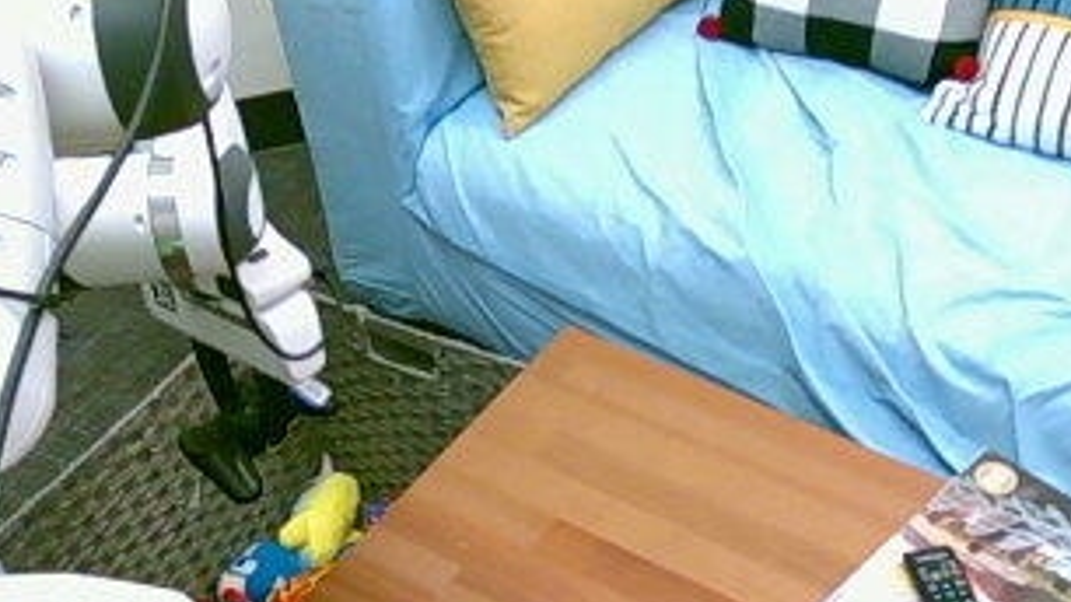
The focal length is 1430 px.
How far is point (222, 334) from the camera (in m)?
1.237
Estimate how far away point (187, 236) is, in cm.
104.7
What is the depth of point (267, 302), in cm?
116.2
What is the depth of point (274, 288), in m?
1.164
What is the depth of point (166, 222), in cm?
104.1
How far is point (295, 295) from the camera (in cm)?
119.0
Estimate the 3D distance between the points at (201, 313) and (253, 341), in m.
0.065
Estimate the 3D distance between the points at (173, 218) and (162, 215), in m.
0.008
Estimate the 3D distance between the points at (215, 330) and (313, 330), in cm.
10.1
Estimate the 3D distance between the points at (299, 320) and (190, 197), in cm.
16.9
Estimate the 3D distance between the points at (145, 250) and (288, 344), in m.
0.168
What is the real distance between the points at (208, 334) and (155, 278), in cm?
18.9
